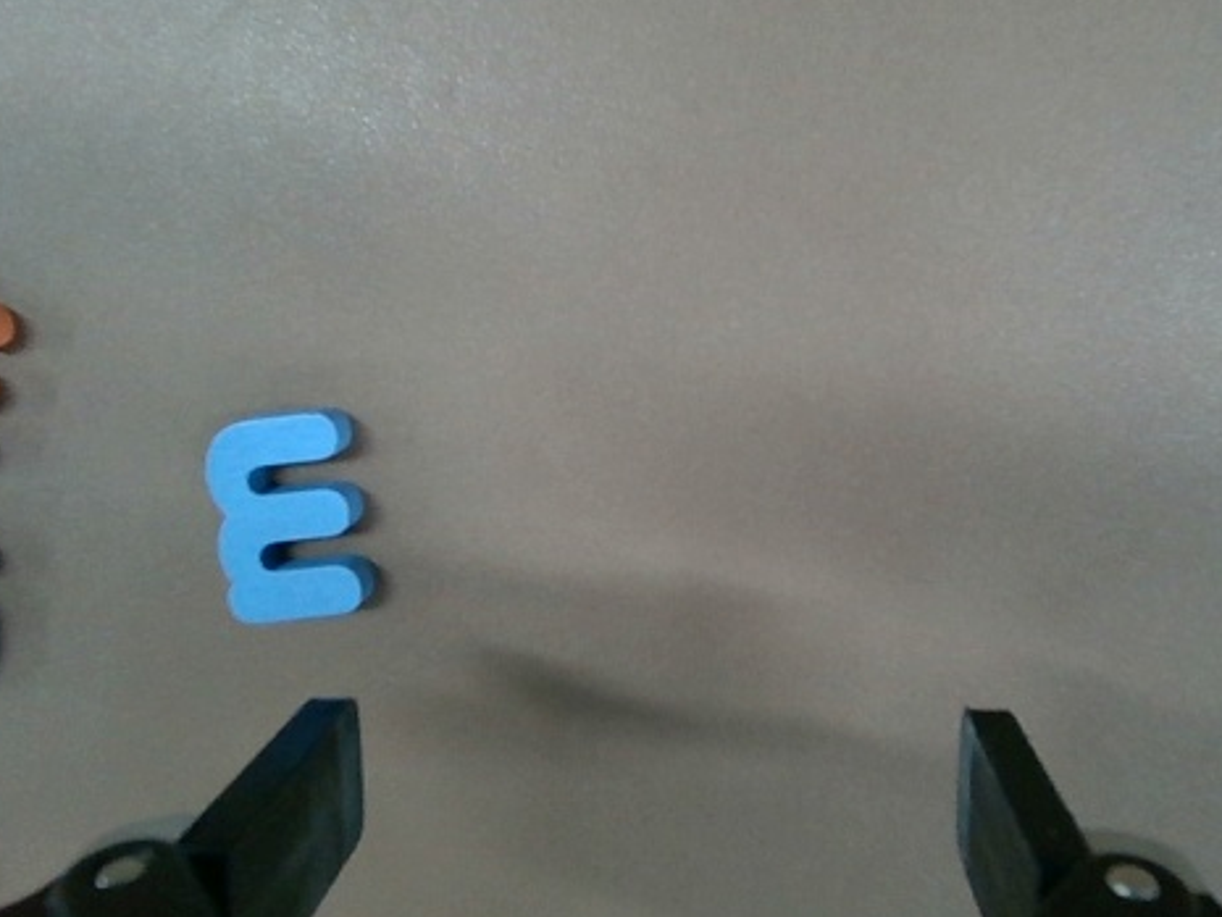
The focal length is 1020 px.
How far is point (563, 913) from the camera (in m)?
0.20
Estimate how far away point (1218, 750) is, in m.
0.19
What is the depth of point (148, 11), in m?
0.18
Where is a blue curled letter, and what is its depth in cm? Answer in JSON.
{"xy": [277, 589], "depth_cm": 18.1}
